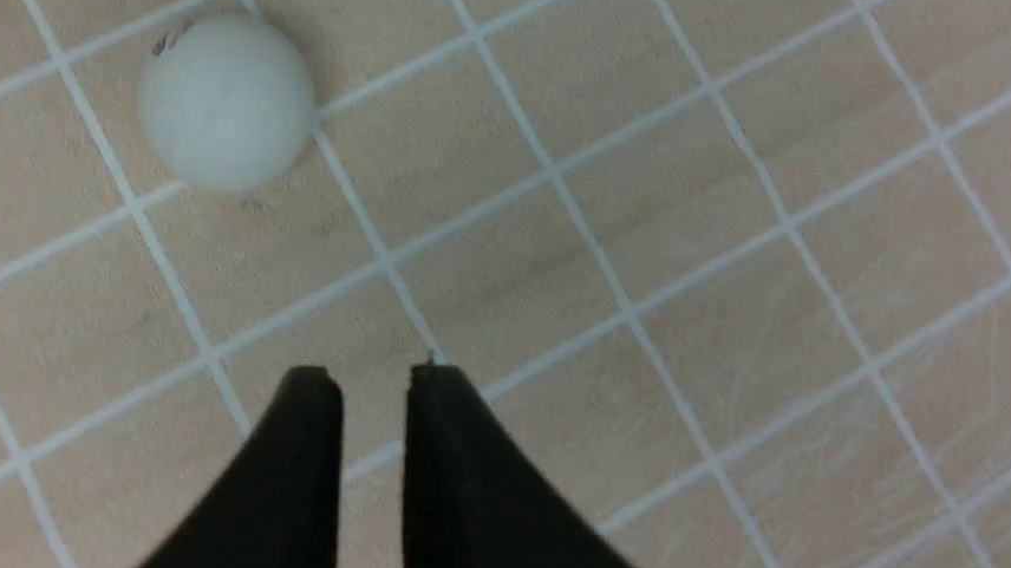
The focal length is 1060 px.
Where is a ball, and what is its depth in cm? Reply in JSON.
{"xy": [224, 91], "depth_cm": 22.2}
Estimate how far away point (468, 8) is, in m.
0.271
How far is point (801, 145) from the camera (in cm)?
27.3
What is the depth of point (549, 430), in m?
0.254
